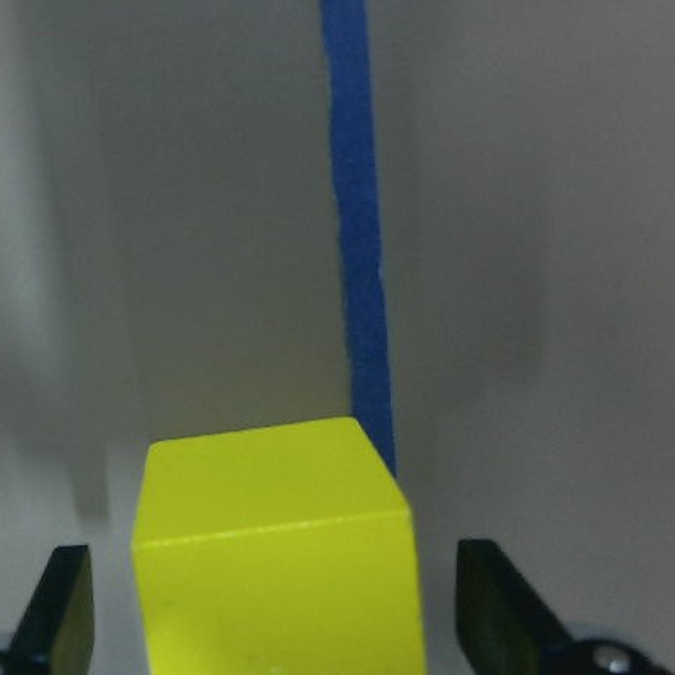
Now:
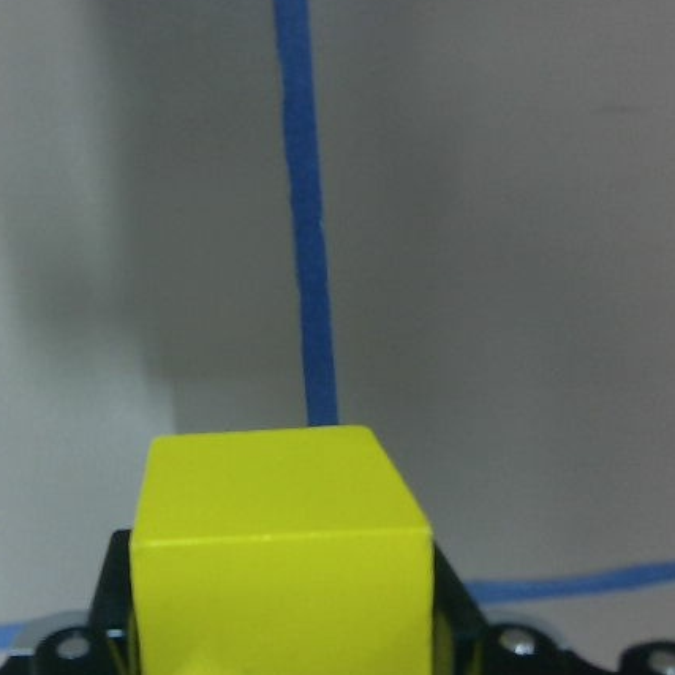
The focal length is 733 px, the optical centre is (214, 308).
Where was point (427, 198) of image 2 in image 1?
[518, 236]
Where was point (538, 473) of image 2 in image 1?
[649, 583]
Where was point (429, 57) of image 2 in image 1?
[524, 50]
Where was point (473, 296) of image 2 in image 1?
[574, 362]
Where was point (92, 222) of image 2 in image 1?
[74, 269]
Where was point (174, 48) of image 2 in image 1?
[184, 36]
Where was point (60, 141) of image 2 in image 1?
[30, 162]
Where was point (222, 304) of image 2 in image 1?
[247, 375]
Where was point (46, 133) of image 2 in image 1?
[11, 152]
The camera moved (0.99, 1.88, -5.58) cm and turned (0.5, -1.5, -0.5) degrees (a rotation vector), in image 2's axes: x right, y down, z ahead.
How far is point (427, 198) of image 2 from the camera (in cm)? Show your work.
Match in image 1: (518, 236)
Lens distortion: small
Without the rotation = (518, 236) rotated by (-0.5, 1.5, 0.5) degrees = (541, 244)
Shift in x = 541 - 427 = 114 px
Pixels from centre = 541 - 214 = 327 px
Depth = (focal length * move right - pixels from centre * move ahead) / shift = (733 * 0.99 - 327 * (-5.58)) / 114 = (725.67 - (-1824.66)) / 114 = 2550.33 / 114 = 22.4 cm
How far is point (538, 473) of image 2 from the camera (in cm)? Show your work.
Match in image 1: (649, 583)
Lens distortion: small
Without the rotation = (649, 583) rotated by (-0.5, 1.5, 0.5) degrees = (674, 599)
Shift in x = 674 - 538 = 136 px
Pixels from centre = 674 - 214 = 460 px
Depth = (focal length * move right - pixels from centre * move ahead) / shift = (733 * 0.99 - 460 * (-5.58)) / 136 = (725.67 - (-2566.8)) / 136 = 3292.47 / 136 = 24.2 cm
